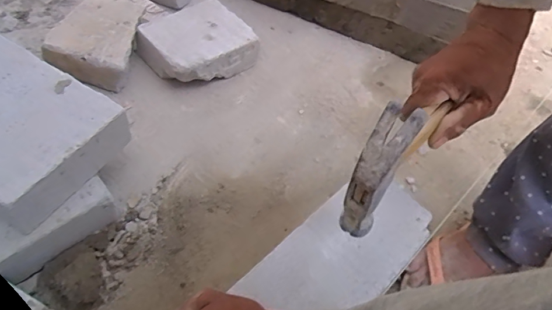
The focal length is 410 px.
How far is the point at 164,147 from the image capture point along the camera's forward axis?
718 mm

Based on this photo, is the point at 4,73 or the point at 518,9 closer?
the point at 518,9

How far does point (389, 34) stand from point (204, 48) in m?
0.44

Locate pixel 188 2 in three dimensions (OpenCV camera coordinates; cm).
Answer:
(-21.2, -36.9, 94.8)

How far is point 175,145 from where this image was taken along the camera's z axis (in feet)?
2.38

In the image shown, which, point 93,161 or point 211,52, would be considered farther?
point 211,52

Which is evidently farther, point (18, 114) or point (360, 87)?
point (360, 87)

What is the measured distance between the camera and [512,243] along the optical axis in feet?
1.82

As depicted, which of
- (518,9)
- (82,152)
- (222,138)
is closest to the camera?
(518,9)

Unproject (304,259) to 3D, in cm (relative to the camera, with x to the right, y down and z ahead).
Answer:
(2.7, 10.2, 40.8)

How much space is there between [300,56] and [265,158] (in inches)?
12.13

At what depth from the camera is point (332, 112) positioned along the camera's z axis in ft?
2.75

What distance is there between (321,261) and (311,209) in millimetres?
272

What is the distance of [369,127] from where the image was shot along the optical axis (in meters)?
0.83

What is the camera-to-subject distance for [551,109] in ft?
3.23

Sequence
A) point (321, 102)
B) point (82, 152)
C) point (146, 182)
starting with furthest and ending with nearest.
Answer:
1. point (321, 102)
2. point (146, 182)
3. point (82, 152)

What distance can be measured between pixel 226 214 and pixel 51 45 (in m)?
0.46

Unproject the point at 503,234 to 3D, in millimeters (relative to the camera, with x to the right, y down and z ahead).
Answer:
(291, 102, 561)

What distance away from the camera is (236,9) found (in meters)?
1.01

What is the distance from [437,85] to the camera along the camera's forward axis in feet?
1.32

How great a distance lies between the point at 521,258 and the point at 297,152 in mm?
363

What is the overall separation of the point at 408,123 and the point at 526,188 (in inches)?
11.79

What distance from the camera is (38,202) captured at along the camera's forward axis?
0.49 metres
